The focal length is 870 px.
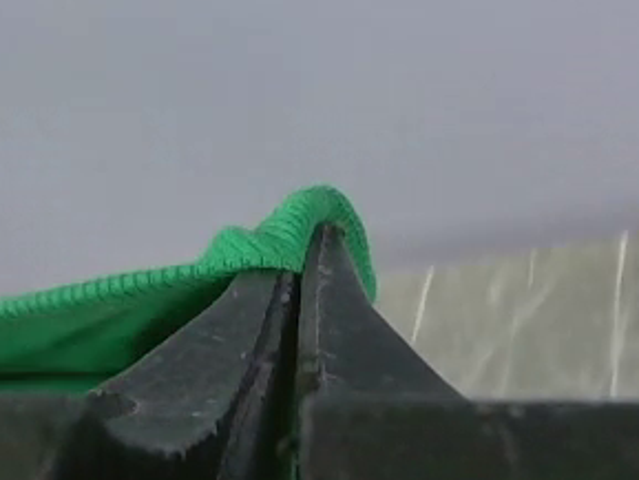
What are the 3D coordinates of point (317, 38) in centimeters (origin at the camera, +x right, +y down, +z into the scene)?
(-0.1, -11.0, 46.6)

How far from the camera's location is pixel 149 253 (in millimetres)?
677

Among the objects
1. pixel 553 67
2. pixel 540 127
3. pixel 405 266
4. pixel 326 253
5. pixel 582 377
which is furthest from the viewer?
pixel 405 266

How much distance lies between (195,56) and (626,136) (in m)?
0.279

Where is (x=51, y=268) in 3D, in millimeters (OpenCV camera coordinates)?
(-211, 21, 697)

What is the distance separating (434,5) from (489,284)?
0.288 m

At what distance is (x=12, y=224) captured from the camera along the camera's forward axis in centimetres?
63.7

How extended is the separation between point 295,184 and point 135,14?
7.31 inches

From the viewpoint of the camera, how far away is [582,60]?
485 mm

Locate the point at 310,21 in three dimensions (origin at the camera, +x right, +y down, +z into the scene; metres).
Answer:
(-0.005, -0.116, 0.454)

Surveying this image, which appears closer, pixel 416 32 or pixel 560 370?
pixel 416 32

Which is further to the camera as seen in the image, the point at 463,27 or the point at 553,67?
the point at 553,67

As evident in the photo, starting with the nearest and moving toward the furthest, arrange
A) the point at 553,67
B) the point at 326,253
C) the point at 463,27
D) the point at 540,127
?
the point at 326,253
the point at 463,27
the point at 553,67
the point at 540,127

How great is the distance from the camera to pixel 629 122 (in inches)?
21.21

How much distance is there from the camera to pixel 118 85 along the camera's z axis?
0.500m

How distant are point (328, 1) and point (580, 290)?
32.5 centimetres

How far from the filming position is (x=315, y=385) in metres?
0.083

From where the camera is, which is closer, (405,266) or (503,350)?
(503,350)

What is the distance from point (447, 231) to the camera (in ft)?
2.137

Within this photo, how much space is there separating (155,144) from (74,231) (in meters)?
0.130

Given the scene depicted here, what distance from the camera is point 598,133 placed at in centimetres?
54.8

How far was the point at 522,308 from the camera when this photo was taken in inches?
25.96
